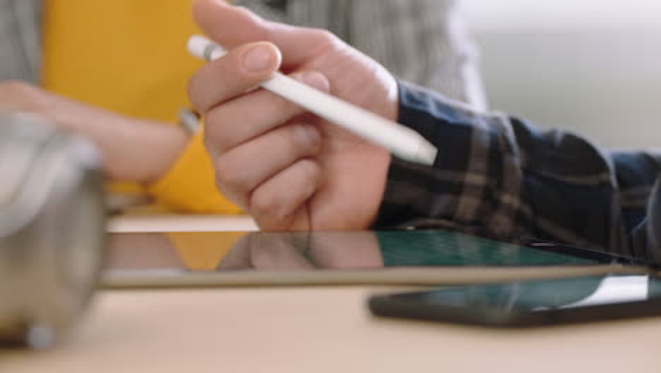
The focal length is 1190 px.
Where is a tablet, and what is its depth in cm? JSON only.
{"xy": [341, 260], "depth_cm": 55.5}
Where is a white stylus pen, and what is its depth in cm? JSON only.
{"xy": [335, 112], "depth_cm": 62.3}
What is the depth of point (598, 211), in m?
0.79
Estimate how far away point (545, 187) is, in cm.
80.1
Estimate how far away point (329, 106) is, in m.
0.63
